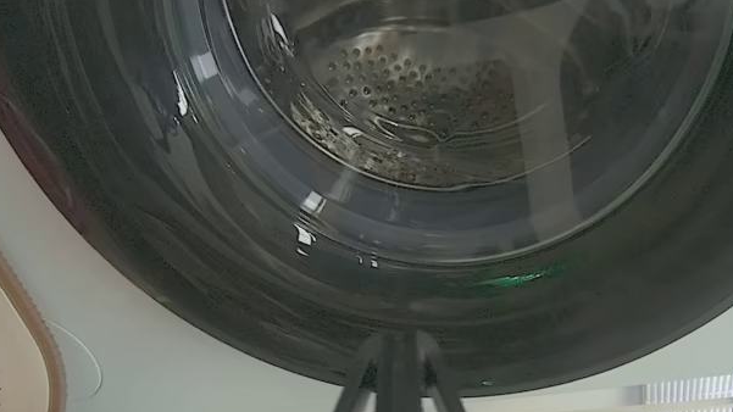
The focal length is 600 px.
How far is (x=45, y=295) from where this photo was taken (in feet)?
1.541

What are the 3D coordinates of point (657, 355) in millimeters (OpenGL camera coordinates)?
(206, -104, -392)

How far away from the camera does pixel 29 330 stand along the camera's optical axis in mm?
451

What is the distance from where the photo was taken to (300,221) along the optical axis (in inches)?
16.69

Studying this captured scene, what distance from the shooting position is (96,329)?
0.478 m

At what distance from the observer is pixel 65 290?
464 millimetres

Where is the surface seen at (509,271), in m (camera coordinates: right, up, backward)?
(0.102, -0.046, -0.411)

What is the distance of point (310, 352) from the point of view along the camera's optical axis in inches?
16.94

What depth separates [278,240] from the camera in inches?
16.74

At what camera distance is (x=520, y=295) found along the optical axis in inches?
16.03

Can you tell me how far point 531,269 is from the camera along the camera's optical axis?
0.405 m
